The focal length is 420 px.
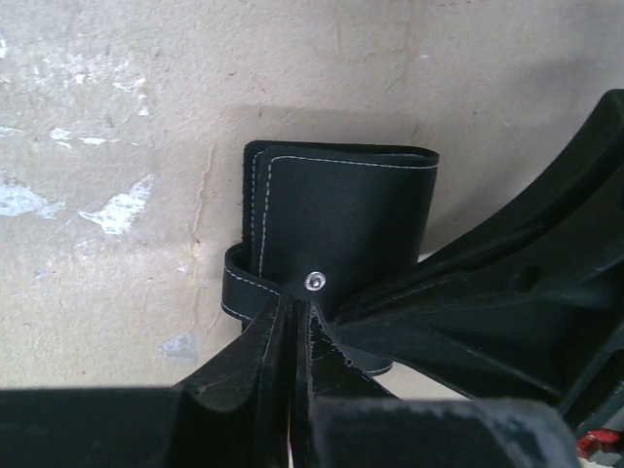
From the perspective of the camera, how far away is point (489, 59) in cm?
17.0

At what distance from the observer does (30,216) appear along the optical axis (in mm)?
157

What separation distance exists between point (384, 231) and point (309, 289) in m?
0.04

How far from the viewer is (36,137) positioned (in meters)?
0.15

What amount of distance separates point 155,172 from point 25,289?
72 millimetres

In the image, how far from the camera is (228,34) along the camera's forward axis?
0.15 m

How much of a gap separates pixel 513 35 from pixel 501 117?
33 millimetres

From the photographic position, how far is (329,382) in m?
0.08

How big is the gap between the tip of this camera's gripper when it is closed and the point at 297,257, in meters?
0.02

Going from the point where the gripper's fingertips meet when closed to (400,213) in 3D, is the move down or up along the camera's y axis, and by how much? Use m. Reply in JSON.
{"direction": "up", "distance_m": 0.033}

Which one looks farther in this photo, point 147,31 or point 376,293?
point 376,293

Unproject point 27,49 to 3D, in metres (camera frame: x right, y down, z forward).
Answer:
(-0.092, -0.060, 0.136)

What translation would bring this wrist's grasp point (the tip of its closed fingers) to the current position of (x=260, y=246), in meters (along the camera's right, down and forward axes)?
(-0.013, -0.021, 0.009)

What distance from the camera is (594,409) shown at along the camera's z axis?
11.5cm

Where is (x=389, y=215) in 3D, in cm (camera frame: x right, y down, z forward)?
(3.0, -0.7, 16.4)

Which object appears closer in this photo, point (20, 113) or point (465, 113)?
point (20, 113)

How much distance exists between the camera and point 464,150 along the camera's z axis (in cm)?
18.5

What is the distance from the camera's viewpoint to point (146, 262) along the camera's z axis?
0.17 meters

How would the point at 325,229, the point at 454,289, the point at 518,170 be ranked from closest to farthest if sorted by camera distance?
1. the point at 454,289
2. the point at 325,229
3. the point at 518,170

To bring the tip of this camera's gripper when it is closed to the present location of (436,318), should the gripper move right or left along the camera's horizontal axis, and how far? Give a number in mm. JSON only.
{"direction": "right", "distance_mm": 48}

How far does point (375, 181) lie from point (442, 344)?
0.06 meters

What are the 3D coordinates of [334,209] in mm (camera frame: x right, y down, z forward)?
(9, -9, 156)

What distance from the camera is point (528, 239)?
12.5 centimetres

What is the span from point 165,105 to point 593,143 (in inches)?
5.38

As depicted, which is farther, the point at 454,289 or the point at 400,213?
the point at 400,213

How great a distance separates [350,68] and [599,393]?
13.3 cm

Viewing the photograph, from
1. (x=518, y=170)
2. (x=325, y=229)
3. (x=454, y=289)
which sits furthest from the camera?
(x=518, y=170)
